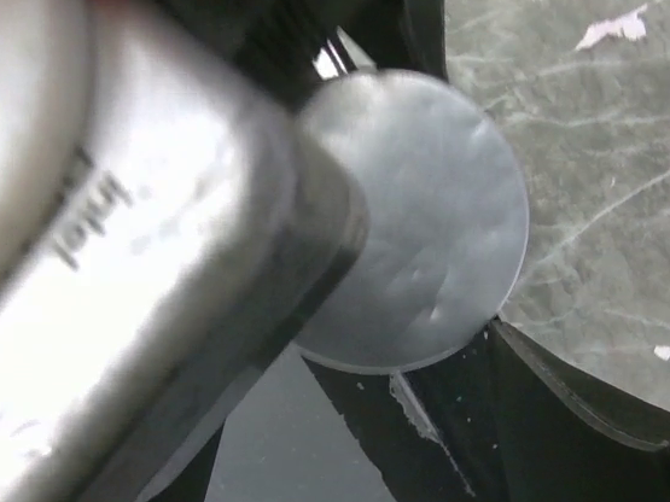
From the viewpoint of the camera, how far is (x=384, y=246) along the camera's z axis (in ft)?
0.463

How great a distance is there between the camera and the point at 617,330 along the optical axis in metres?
0.284

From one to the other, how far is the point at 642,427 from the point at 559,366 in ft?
0.107

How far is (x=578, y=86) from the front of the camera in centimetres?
26.0

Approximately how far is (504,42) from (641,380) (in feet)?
0.673

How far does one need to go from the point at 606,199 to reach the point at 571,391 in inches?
8.50

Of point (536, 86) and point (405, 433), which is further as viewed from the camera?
point (405, 433)

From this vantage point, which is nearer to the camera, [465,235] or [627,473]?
[627,473]

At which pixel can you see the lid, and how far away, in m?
(425, 219), 0.140 m

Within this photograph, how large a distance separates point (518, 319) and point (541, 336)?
0.017 meters

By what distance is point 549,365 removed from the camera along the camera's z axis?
0.333ft

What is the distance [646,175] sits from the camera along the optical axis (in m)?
0.260

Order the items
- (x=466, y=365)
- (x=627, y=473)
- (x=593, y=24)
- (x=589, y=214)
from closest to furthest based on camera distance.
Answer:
(x=627, y=473) < (x=593, y=24) < (x=589, y=214) < (x=466, y=365)

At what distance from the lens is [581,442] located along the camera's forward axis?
2.95 inches

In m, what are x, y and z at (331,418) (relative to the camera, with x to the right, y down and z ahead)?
(-0.002, 0.112, 0.350)

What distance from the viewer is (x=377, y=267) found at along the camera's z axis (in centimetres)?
14.2

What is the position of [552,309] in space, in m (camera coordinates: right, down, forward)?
(0.126, 0.034, 0.293)

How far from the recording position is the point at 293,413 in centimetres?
35.8
